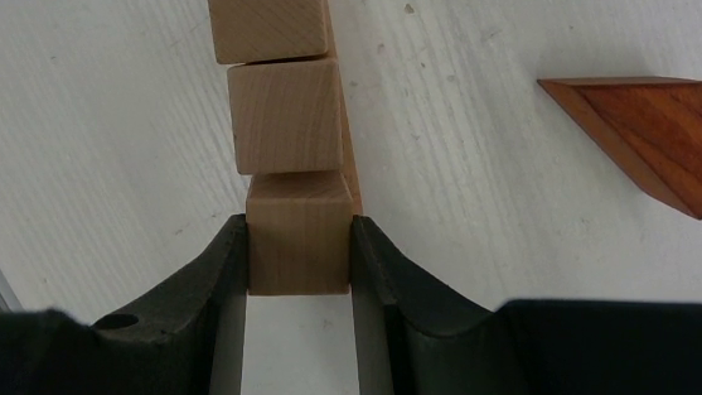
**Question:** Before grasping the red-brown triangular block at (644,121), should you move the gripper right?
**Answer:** Yes.

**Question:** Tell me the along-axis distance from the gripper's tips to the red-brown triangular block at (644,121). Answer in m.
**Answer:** 0.017

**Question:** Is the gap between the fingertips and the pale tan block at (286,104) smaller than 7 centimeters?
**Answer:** Yes.

